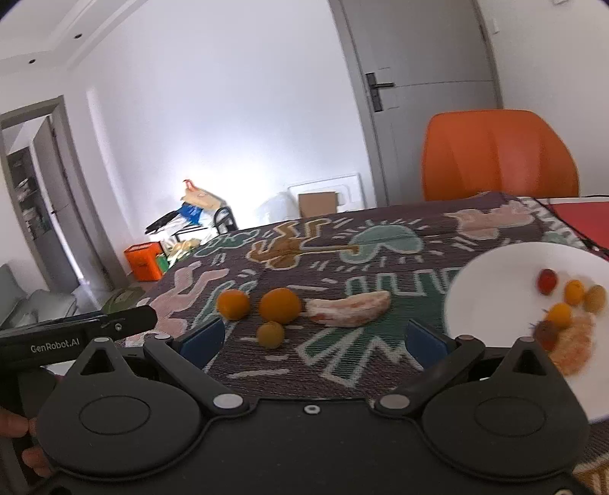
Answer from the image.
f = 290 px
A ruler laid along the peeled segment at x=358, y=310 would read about 8.1 cm.
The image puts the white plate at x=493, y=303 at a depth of 21.3 cm.
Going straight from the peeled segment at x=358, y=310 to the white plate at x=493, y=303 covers 12.7 cm.
